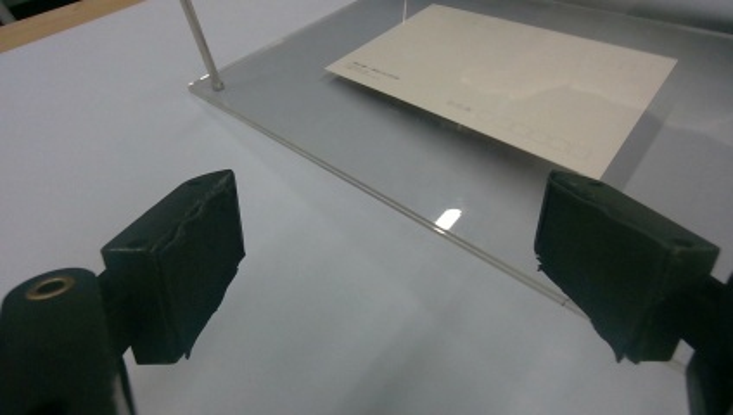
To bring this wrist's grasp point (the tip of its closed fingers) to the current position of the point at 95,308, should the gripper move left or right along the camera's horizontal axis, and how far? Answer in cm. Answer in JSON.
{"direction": "left", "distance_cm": 4.8}

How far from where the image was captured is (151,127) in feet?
0.777

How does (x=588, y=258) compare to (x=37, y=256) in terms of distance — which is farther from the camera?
(x=37, y=256)

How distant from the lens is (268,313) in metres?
0.161

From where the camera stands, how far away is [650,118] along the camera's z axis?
0.802ft

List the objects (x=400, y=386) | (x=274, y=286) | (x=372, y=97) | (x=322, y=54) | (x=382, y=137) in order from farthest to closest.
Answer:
(x=322, y=54) > (x=372, y=97) > (x=382, y=137) > (x=274, y=286) > (x=400, y=386)

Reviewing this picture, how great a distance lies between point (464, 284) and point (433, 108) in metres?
0.127

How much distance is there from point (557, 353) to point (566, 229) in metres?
0.090

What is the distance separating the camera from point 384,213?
19.5cm

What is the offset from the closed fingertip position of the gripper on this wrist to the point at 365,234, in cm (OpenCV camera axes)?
(-0.5, 1.8, 8.0)

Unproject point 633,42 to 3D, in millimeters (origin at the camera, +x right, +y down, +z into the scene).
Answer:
(220, -137, 307)

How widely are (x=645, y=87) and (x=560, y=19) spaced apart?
0.107m

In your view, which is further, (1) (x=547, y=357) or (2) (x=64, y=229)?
(2) (x=64, y=229)

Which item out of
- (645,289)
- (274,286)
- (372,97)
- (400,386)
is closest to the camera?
(645,289)

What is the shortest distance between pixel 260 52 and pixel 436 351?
0.254 m

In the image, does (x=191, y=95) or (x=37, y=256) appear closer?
(x=37, y=256)

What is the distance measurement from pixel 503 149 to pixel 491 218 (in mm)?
55

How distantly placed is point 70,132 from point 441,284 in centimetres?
24.4

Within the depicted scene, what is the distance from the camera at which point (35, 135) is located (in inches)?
9.11

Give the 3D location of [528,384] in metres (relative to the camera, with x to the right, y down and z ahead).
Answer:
(0.062, 0.068, 0.144)

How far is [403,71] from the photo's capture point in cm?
27.5

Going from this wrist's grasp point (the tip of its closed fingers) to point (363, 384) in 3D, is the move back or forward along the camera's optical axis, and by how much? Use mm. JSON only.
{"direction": "forward", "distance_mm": 36}

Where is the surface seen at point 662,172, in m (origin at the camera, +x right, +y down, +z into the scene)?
(0.171, -0.021, 0.214)

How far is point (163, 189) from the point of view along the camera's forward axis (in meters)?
0.205

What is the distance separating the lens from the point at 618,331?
2.98 inches

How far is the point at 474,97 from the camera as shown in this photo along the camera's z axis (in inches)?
10.12

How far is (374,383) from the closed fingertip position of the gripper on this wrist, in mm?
81
